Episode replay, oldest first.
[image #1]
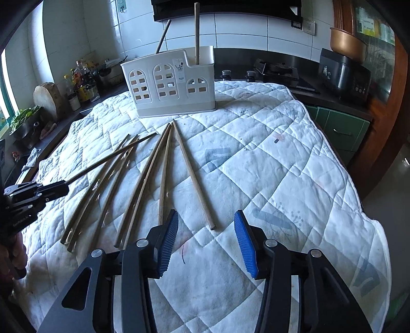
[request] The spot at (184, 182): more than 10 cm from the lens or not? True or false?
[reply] true
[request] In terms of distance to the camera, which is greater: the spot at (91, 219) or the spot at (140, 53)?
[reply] spot at (140, 53)
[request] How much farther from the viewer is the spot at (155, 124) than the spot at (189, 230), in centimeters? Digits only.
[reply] 15.2
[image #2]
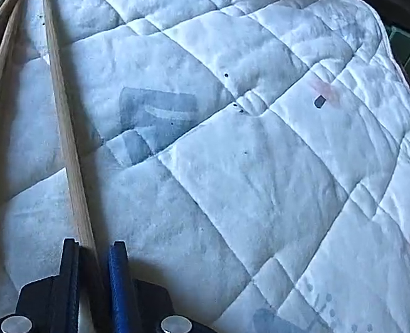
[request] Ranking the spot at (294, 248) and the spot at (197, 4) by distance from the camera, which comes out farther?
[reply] spot at (197, 4)
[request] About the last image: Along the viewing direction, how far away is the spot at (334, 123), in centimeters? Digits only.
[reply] 21.8
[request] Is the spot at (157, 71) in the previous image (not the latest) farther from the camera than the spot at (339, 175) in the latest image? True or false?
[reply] true
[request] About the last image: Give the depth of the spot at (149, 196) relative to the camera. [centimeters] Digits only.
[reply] 14.9
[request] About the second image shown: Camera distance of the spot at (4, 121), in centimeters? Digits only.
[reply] 14.6
